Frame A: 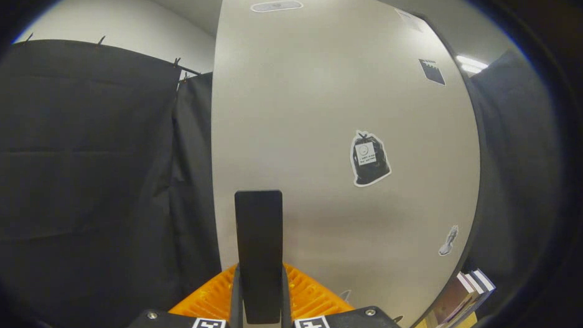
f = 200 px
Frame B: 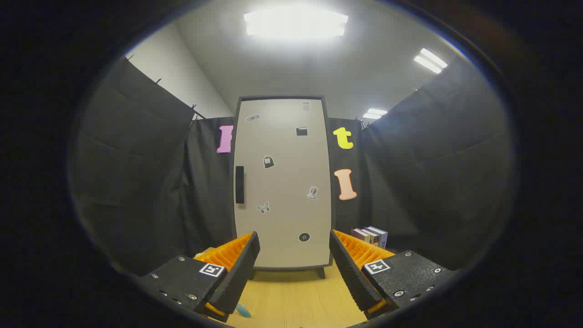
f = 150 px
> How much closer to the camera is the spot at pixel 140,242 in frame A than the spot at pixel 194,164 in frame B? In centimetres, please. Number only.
75.0
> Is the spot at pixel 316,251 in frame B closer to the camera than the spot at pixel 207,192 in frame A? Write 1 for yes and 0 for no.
0
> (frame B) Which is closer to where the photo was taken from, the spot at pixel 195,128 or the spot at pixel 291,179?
spot at pixel 291,179
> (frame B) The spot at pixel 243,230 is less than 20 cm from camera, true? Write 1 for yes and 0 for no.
0
